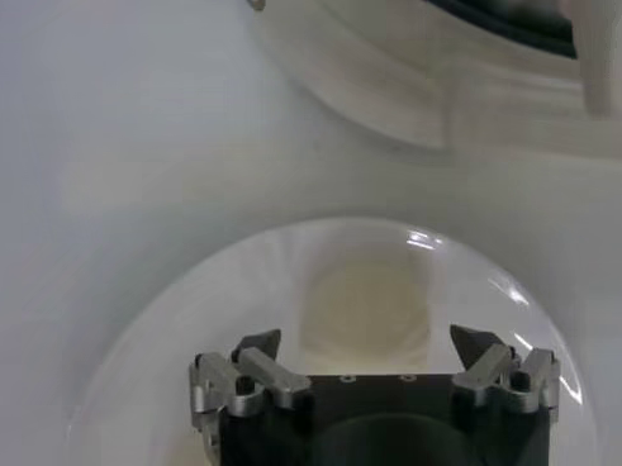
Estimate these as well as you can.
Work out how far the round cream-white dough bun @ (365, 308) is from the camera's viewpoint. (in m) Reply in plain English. Depth: 0.253 m.
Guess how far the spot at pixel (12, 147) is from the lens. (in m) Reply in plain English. I'd estimate 0.257 m.
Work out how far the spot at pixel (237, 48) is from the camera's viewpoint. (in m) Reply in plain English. Estimated at 0.268 m.
